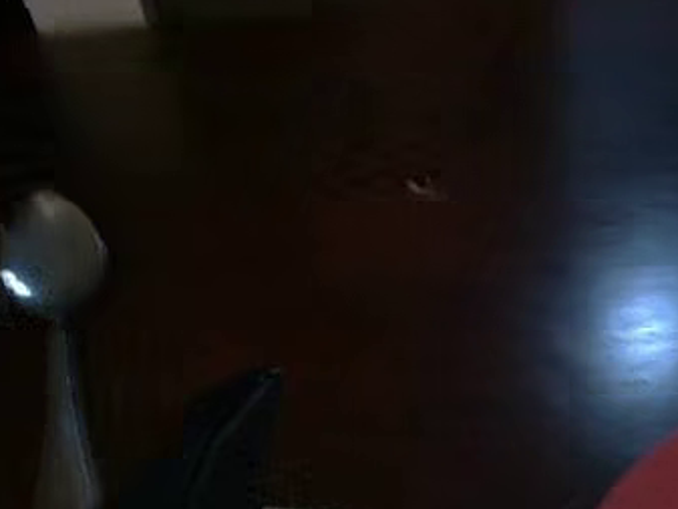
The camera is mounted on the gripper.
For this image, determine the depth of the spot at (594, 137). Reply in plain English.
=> I'd say 389 mm.
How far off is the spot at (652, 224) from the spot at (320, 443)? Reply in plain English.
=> Best guess: 167 mm.
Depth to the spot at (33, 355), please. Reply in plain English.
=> 321 mm from the camera.
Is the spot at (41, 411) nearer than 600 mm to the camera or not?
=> Yes.
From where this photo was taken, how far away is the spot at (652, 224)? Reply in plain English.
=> The depth is 325 mm.
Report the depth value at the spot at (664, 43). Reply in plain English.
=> Roughly 467 mm.
